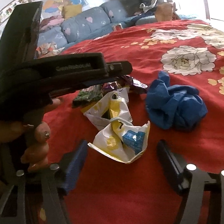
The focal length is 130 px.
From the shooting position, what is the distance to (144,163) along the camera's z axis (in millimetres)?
107

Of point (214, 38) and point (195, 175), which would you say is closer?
point (195, 175)

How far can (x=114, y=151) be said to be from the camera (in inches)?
4.05

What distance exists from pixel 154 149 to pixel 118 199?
0.192ft

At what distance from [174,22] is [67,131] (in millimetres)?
597

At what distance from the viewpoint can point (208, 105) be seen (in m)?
0.114

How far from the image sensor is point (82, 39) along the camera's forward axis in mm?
1836

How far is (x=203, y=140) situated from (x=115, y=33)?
59.6 centimetres

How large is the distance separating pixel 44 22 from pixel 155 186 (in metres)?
2.907

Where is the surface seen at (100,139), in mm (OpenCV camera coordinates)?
(-10, 23, 108)

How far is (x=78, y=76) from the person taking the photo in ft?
0.264

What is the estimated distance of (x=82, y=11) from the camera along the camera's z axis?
1.993 m

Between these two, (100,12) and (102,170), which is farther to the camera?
(100,12)

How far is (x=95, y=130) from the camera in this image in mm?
157

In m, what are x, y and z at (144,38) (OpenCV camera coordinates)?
(0.097, -0.230, 0.339)

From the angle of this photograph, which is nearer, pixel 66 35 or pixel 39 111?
pixel 39 111

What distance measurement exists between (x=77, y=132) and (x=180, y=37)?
0.334 meters

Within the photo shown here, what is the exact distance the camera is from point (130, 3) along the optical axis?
1.974 metres

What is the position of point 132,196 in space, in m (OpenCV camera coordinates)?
(0.016, 0.072, 0.090)

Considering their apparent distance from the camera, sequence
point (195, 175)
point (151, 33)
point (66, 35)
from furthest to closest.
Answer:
point (66, 35) > point (151, 33) > point (195, 175)

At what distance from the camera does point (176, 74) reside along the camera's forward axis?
174mm

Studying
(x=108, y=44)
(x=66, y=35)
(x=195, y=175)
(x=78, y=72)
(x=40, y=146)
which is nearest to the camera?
(x=195, y=175)

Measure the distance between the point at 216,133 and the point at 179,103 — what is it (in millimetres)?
52
